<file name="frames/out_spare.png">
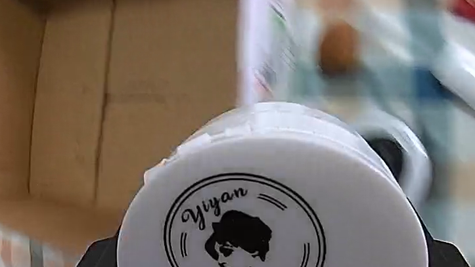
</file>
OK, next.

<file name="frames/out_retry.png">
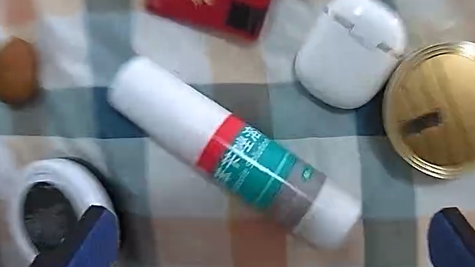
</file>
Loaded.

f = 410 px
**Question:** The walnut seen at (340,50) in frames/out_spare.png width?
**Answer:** 3.0 centimeters, roughly.

